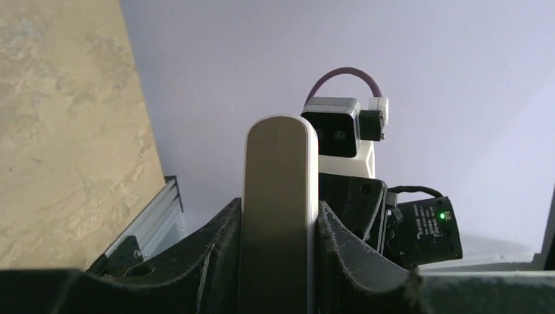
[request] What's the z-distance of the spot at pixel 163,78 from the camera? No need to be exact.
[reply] ~69 centimeters
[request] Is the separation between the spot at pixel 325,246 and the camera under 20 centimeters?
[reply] Yes
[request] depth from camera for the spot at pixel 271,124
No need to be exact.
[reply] ~12 centimeters
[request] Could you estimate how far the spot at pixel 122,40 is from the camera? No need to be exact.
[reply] ~62 centimeters
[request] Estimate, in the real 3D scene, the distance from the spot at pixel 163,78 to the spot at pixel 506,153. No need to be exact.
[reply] ~79 centimeters
